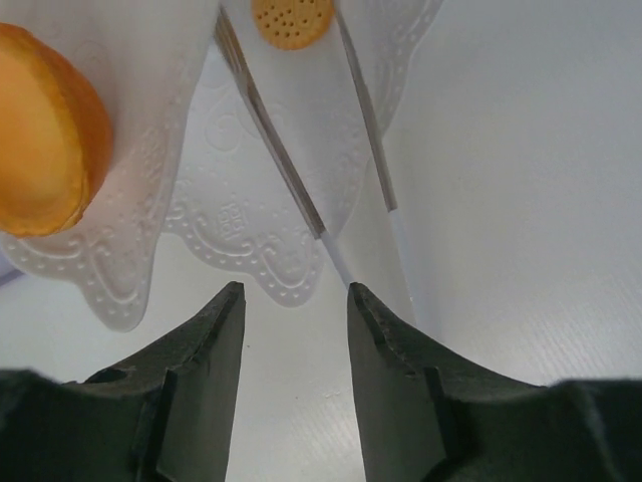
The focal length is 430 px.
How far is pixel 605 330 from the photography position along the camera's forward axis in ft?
0.73

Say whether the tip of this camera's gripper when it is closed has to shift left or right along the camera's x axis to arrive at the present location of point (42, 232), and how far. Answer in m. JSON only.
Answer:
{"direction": "left", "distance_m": 0.077}

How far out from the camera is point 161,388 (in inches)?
2.44

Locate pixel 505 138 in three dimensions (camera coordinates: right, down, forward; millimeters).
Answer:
(92, -51, 219)

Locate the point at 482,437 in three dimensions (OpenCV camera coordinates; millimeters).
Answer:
(18, 22, 50)

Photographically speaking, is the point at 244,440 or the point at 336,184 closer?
the point at 336,184

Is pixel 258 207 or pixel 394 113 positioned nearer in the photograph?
pixel 394 113

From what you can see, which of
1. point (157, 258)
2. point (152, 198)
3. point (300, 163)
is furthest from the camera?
point (157, 258)

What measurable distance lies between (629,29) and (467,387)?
208 millimetres

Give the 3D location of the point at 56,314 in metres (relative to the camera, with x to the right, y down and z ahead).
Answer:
(-0.214, 0.060, 0.338)

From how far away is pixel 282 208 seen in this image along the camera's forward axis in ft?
0.84

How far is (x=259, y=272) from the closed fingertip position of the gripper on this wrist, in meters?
0.12

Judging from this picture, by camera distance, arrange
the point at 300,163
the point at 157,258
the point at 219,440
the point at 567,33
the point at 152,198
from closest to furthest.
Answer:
the point at 219,440, the point at 152,198, the point at 567,33, the point at 300,163, the point at 157,258

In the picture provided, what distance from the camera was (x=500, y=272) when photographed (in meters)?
0.23

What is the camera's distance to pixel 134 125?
0.425 ft

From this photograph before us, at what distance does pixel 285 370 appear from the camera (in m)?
0.28

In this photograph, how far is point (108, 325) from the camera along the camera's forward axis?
136 millimetres

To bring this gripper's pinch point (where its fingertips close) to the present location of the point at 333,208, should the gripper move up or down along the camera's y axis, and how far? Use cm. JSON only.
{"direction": "up", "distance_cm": 3.6}

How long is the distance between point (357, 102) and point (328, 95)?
0.02m

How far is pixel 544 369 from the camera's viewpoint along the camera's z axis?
0.765 ft

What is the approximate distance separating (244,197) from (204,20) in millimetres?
154

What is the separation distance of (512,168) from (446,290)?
7.2cm

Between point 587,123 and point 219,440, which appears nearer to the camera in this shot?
point 219,440

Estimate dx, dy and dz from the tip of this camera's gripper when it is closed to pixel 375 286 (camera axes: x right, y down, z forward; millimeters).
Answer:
(40, 10, 104)

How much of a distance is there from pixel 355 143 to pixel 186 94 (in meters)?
0.13

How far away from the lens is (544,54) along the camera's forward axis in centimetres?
20.8

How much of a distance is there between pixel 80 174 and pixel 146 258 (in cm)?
3.2
